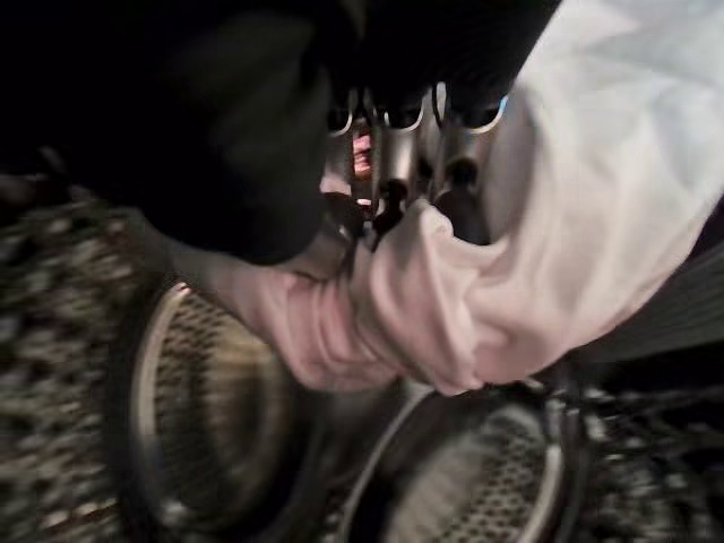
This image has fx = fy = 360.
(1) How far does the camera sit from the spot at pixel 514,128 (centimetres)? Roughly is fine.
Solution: About 10 centimetres.
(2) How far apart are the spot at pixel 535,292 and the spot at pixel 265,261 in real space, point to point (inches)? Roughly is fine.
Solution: approx 3 inches
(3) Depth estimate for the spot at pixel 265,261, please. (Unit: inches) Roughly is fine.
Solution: It's about 4 inches away.
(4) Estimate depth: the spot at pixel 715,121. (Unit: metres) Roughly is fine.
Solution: Maybe 0.09 metres.
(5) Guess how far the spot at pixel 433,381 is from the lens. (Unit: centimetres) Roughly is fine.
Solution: The camera is 10 centimetres from the spot at pixel 433,381.
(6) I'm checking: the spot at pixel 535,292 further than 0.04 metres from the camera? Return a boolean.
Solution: true
